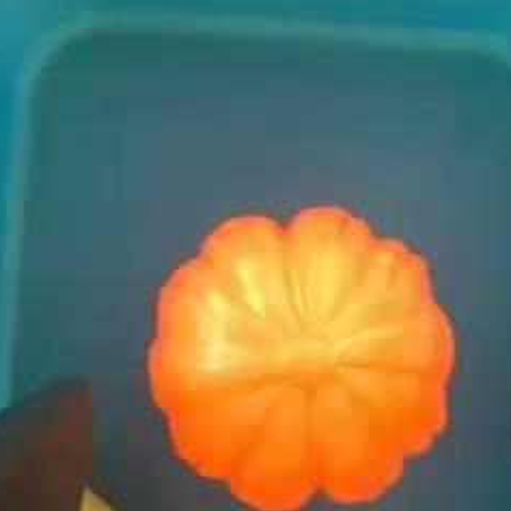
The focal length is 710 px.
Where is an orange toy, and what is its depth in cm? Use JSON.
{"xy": [305, 352], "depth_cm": 11.1}
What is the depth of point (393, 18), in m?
0.138
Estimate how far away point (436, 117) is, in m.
0.144
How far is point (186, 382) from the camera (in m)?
0.114
